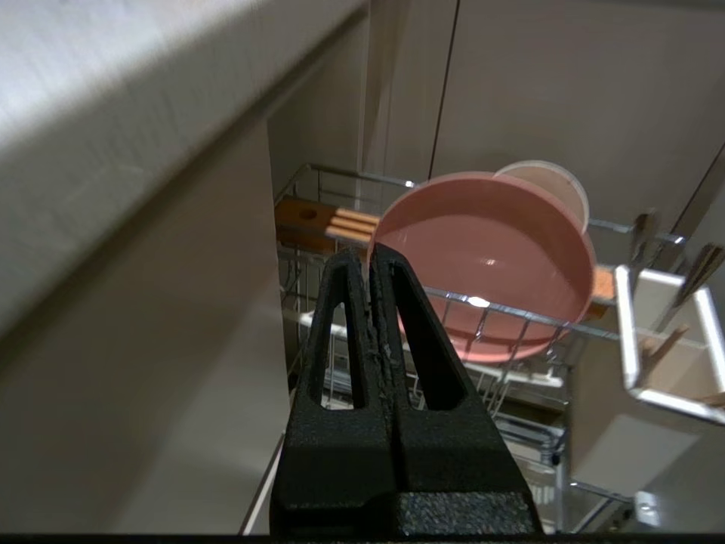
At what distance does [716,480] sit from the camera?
435mm

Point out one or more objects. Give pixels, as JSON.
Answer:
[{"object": "plate", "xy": [489, 257]}]

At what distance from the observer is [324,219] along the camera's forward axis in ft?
1.790

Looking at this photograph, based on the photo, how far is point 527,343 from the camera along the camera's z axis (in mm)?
482

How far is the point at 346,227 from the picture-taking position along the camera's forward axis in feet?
1.756

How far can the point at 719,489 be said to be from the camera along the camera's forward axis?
433 mm
